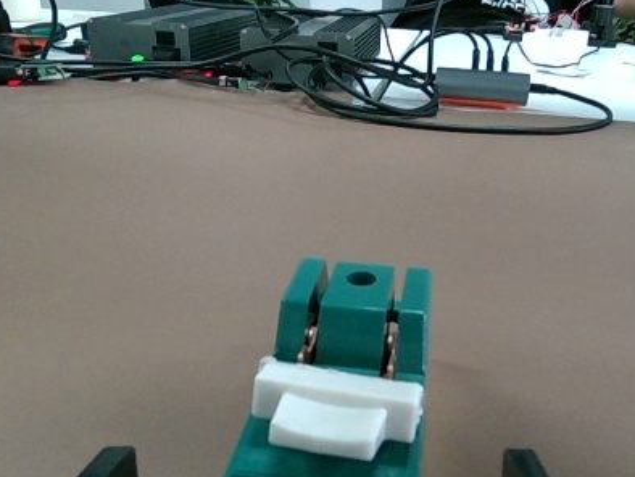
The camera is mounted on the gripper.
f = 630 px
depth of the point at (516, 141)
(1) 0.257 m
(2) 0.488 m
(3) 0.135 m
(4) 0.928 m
2
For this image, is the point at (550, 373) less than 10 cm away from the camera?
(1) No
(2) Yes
1
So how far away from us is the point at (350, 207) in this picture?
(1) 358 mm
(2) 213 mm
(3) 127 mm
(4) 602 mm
1
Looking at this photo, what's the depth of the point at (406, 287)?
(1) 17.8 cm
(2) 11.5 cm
1
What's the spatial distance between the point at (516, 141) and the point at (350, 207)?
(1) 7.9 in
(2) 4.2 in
1
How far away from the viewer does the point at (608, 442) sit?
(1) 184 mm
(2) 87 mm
1
